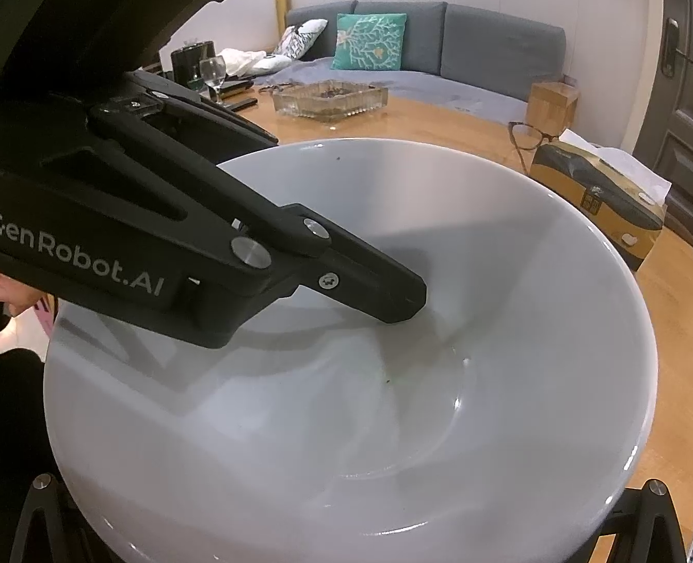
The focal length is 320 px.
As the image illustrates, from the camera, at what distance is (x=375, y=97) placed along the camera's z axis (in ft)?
1.46

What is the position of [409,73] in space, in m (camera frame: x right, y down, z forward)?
(0.314, -1.072, 1.342)

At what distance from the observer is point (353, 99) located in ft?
1.36

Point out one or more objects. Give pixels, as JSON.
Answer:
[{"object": "grey sofa", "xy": [495, 42]}, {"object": "teal cushion", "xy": [371, 42]}]

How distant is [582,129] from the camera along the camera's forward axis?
1084 millimetres

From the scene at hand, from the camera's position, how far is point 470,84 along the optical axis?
123.3 centimetres

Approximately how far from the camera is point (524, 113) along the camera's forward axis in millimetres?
953

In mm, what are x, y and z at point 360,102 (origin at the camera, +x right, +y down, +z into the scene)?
(21, -273, 427)

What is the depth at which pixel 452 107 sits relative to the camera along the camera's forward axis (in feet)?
3.08

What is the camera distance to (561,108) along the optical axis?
0.62 meters

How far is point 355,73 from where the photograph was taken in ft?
4.36
